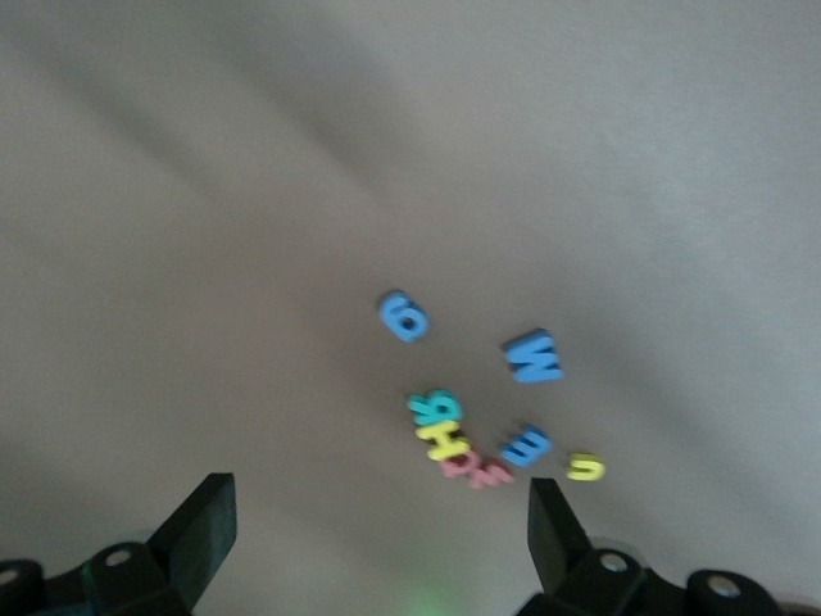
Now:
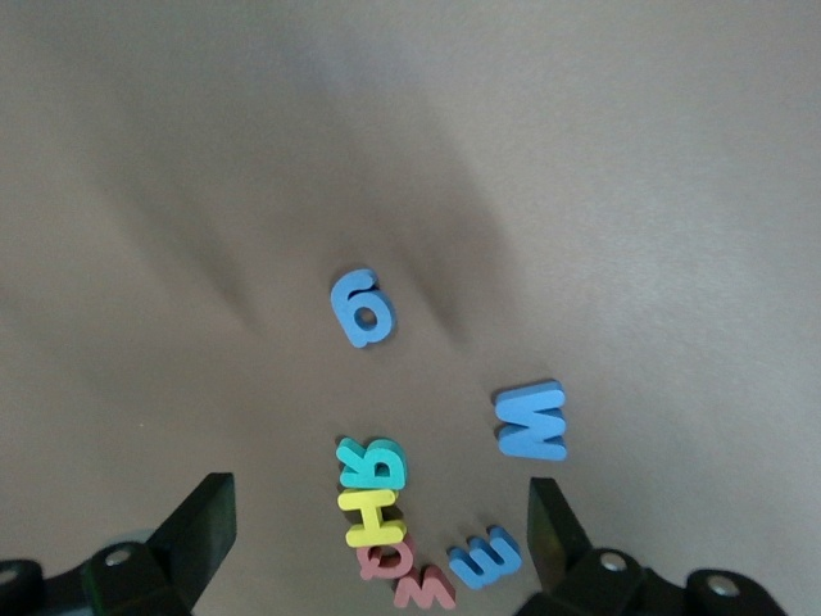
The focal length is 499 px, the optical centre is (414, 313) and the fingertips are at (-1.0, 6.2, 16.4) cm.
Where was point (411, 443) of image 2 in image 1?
[457, 388]
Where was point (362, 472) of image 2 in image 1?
[429, 413]
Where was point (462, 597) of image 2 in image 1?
[516, 472]
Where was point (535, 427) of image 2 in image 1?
[537, 362]
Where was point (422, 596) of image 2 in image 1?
[488, 477]
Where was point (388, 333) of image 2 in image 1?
[426, 329]
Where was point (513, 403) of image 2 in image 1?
[517, 350]
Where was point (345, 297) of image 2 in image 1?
[390, 313]
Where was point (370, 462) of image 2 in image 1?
[432, 406]
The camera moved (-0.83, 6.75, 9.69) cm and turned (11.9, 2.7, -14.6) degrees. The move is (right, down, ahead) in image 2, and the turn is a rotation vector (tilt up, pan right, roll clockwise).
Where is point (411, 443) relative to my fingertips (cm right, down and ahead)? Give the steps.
Same point in image 1: (457, 388)
Lens distortion: small
With the camera's turn undone = (457, 388) rotated by (-11.9, -2.7, 14.6) degrees = (400, 504)
Parallax in y = 504 − 443 = 61 px
Pixels from centre = 504 − 313 = 191 px
Depth = (focal length × move down − pixels from centre × move ahead) / parallax = (499 × 6.75 − 191 × 9.69) / 61 = (3368.25 − 1850.79) / 61 = 1517.46 / 61 = 24.9 cm
Right of the camera = (x − centre x) × depth / focal length = (411 − 414) × 24.9 / 499 = -0.1 cm
Down from the camera = (y − centre y) × depth / focal length = (443 − 313) × 24.9 / 499 = 6.5 cm
Offset = (right, down, depth) − fingertips = (-0.1, 6.5, 24.9) − (-1.0, 6.2, 16.4) = (0.9, 0.3, 8.5) cm
If I closed now, would that point be between the fingertips? no
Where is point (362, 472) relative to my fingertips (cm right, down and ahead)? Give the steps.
Same point in image 1: (429, 413)
Lens distortion: small
With the camera's turn undone = (429, 413) rotated by (-11.9, -2.7, 14.6) degrees = (365, 524)
Parallax in y = 524 − 472 = 52 px
Pixels from centre = 524 − 313 = 211 px
Depth = (focal length × move down − pixels from centre × move ahead) / parallax = (499 × 6.75 − 211 × 9.69) / 52 = (3368.25 − 2044.59) / 52 = 1323.66 / 52 = 25.5 cm
Right of the camera = (x − centre x) × depth / focal length = (362 − 414) × 25.5 / 499 = -2.7 cm
Down from the camera = (y − centre y) × depth / focal length = (472 − 313) × 25.5 / 499 = 8.1 cm
Offset = (right, down, depth) − fingertips = (-2.7, 8.1, 25.5) − (-1.0, 6.2, 16.4) = (-1.7, 1.9, 9.1) cm
If I closed now, would that point be between the fingertips? no
